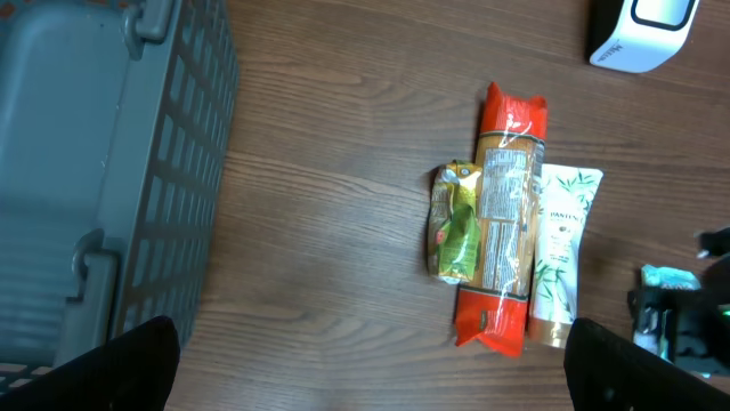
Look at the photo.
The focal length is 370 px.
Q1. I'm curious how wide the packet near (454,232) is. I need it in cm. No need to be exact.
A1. Approximately 5 centimetres.

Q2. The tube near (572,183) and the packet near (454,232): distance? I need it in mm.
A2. About 170 millimetres apart.

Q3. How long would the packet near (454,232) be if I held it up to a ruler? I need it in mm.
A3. Approximately 128 millimetres.

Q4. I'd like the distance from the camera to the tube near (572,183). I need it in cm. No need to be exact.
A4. Maybe 44 centimetres.

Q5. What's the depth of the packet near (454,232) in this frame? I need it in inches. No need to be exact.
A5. Looks like 15 inches.

